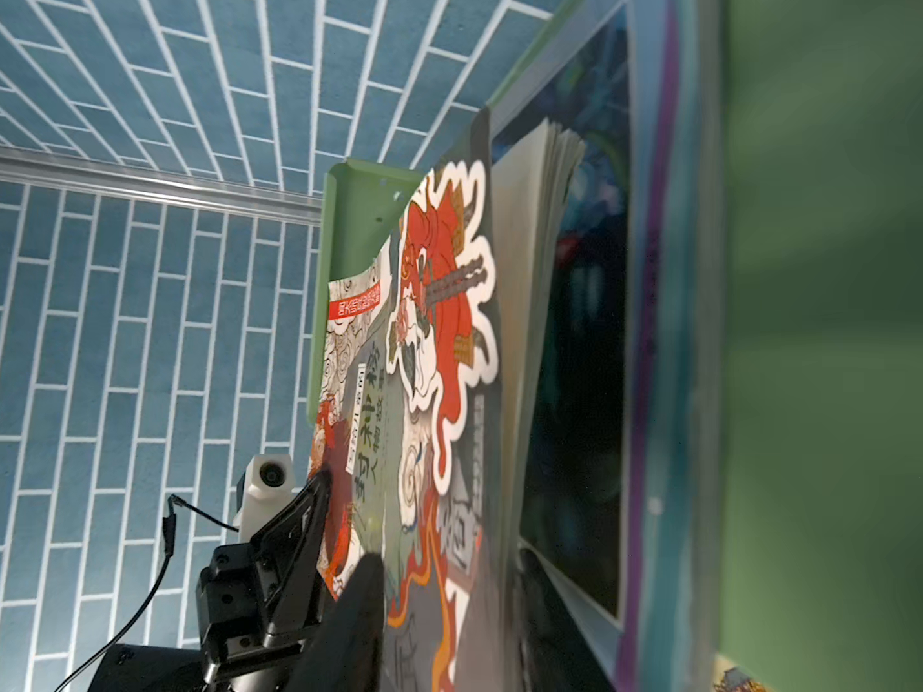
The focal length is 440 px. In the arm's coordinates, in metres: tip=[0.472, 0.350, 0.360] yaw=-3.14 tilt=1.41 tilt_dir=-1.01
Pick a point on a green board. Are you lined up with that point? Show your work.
Green board: at (888, 115)
Going straight down, the gripper lands at: (477, 570)
Gap right in the picture ≈ 0.080 m
Gap up in the picture ≈ 0.063 m
Picture right, in the arm's axes = (cos(yaw), sin(yaw)) = (cos(-3.14), sin(-3.14)) = (-1.000, -0.002)
Picture up, in the arm's axes = (-sin(yaw), cos(yaw)) = (0.002, -1.000)
Move = gap right × picture right + gap up × picture up = 0.080 × (-1.000, -0.002) + 0.063 × (0.002, -1.000) = (-0.080, -0.063) m
Target = tip + move = (0.472, 0.350) + (-0.080, -0.063) = (0.392, 0.287) m
Distance to move = √((-0.080)² + (-0.063)²) = 0.102 m
Lined up (within 0.02 m)? 0.102 ≥ 0.02, so no
